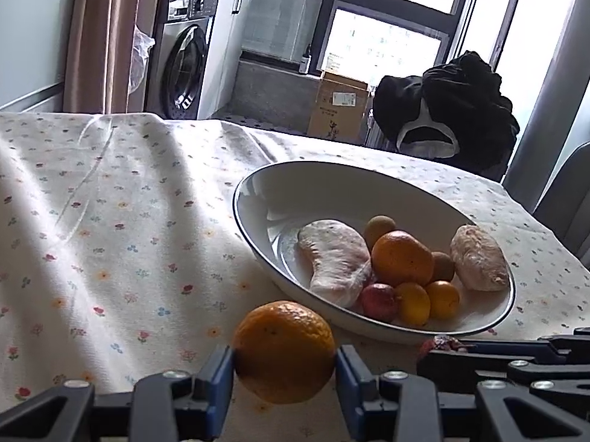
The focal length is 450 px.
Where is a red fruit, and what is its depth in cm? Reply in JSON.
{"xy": [377, 299], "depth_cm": 26.3}
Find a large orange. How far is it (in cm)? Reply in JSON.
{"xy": [398, 255], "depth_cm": 28.8}
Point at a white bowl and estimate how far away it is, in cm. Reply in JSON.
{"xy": [287, 196], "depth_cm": 34.7}
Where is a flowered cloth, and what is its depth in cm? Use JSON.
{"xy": [26, 252], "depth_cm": 23.8}
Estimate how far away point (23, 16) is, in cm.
77.8
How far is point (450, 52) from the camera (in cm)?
249.1
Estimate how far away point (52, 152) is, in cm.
37.4
